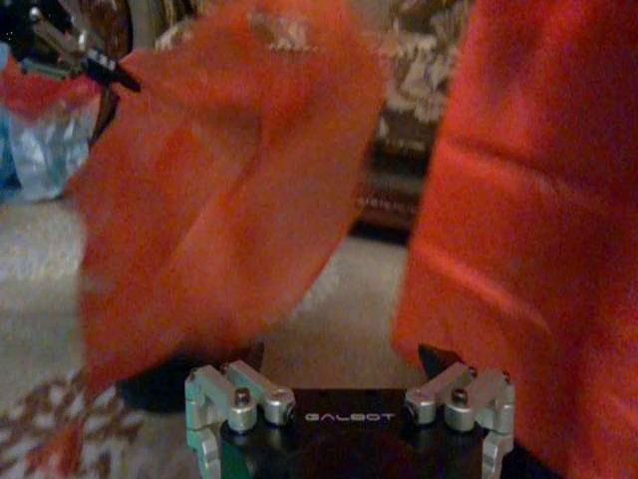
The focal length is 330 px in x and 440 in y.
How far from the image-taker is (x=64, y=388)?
0.56 m

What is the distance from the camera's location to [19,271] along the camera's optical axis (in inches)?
30.78

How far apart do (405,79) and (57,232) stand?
103.1 centimetres

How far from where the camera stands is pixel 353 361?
0.68m

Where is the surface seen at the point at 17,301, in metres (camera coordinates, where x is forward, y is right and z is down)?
(0.703, -0.666, 0.091)

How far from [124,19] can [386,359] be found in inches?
40.52

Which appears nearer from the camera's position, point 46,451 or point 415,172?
point 46,451

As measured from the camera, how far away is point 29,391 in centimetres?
54.4

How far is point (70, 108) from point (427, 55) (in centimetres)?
117.0

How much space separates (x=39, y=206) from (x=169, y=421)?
0.90m

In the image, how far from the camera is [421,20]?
1.31 m

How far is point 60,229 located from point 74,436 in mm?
657

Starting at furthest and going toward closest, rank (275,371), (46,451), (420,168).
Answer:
(420,168) → (275,371) → (46,451)

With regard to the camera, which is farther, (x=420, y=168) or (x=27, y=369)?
(x=420, y=168)

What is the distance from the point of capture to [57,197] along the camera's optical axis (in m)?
1.09

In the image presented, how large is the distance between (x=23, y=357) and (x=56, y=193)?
65.3cm

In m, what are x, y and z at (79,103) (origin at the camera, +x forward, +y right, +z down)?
(1.114, -0.844, -0.372)

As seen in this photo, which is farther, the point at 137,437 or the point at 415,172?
the point at 415,172

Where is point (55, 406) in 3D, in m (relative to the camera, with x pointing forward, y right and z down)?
(0.530, -0.441, 0.198)

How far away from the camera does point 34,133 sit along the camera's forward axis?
1.04 m

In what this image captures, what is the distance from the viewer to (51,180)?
1060 mm

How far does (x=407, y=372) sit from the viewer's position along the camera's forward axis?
66.5cm

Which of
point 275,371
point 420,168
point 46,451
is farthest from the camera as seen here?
point 420,168
